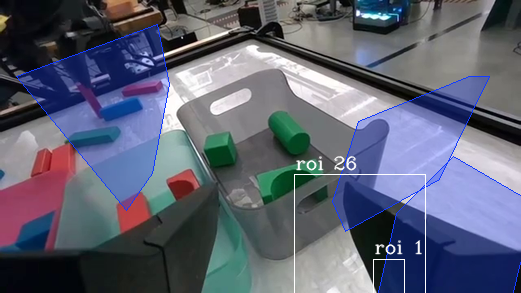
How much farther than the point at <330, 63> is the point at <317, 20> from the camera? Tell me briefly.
About 2966 millimeters.
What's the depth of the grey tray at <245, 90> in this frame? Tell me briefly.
Depth: 343 millimeters.
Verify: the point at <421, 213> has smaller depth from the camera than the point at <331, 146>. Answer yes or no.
yes
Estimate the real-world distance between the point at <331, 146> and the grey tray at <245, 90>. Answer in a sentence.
I'd say 133 millimeters.
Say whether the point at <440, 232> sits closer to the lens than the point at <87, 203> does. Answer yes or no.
yes
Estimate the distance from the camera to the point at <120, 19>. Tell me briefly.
Maybe 1574 millimeters.
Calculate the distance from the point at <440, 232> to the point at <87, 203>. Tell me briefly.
308 millimeters or so.
